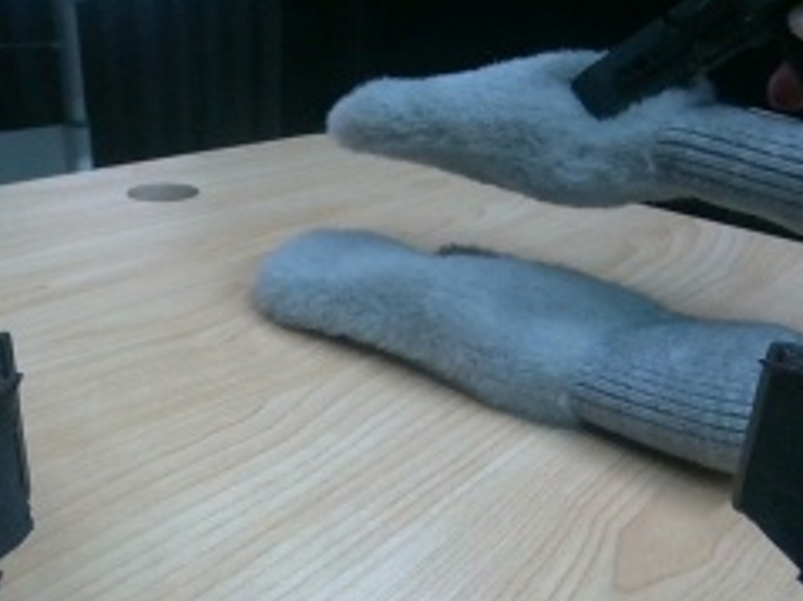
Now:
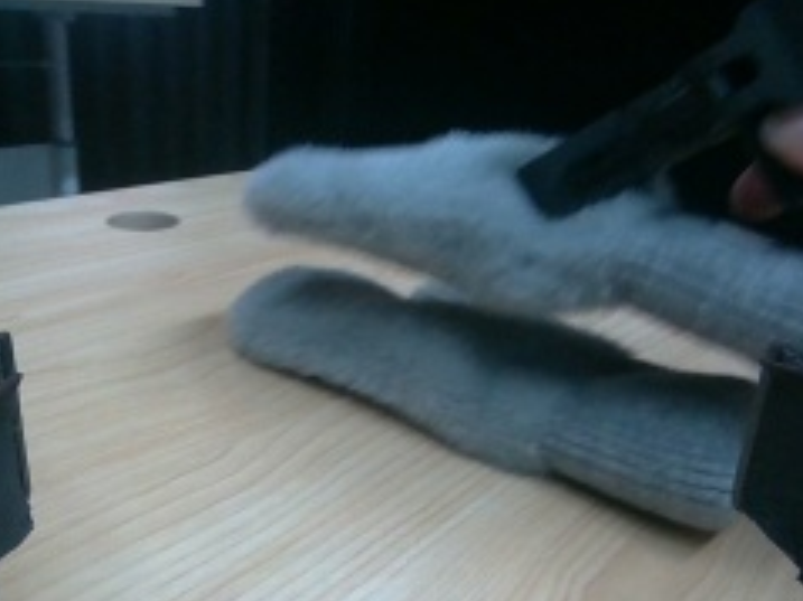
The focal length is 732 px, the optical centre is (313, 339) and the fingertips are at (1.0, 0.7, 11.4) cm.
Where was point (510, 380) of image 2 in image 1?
[540, 332]
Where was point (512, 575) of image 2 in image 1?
[547, 521]
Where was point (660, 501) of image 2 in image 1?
[693, 447]
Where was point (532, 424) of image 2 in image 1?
[562, 375]
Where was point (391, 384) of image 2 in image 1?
[420, 340]
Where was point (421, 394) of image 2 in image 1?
[450, 349]
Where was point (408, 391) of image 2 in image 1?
[436, 346]
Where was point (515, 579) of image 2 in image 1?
[550, 524]
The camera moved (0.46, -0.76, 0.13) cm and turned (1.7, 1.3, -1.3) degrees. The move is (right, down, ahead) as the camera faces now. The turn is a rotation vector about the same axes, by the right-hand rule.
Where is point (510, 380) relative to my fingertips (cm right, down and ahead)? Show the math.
Same point in image 1: (540, 332)
Lens distortion: small
Without the rotation = (540, 332) rotated by (-1.7, -1.3, 1.3) degrees = (522, 359)
Disparity in y = 359 - 380 = -21 px
Pixels from centre = 359 - 339 = 20 px
Depth = (focal length · move down - pixels from centre · move ahead) / disparity = (732 · (-0.76) - 20 · 0.13) / (-21) = (-556.32 - 2.6) / (-21) = -558.92 / (-21) = 26.6 cm
Right of the camera = (x - centre x) · depth / focal length = (510 - 313) · 26.6 / 732 = 7.2 cm
Down from the camera = (y - centre y) · depth / focal length = (380 - 339) · 26.6 / 732 = 1.5 cm
From the fingertips = (right, down, depth) - fingertips = (7.2, 1.5, 26.6) - (1.0, 0.7, 11.4) = (6.2, 0.8, 15.2) cm
Would closing now pinch that exact spot? no
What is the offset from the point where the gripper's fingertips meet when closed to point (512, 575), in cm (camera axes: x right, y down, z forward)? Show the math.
Same point in image 1: (547, 521)
Lens distortion: small
Without the rotation = (547, 521) rotated by (-1.7, -1.3, 1.3) degrees = (526, 548)
Disparity in y = 548 - 575 = -27 px
Pixels from centre = 548 - 339 = 209 px
Depth = (focal length · move down - pixels from centre · move ahead) / disparity = (732 · (-0.76) - 209 · 0.13) / (-27) = (-556.32 - 27.17) / (-27) = -583.49 / (-27) = 21.6 cm
Right of the camera = (x - centre x) · depth / focal length = (512 - 313) · 21.6 / 732 = 5.9 cm
Down from the camera = (y - centre y) · depth / focal length = (575 - 339) · 21.6 / 732 = 7.0 cm
From the fingertips = (right, down, depth) - fingertips = (5.9, 7.0, 21.6) - (1.0, 0.7, 11.4) = (4.9, 6.3, 10.2) cm
Would closing now pinch that exact spot? no
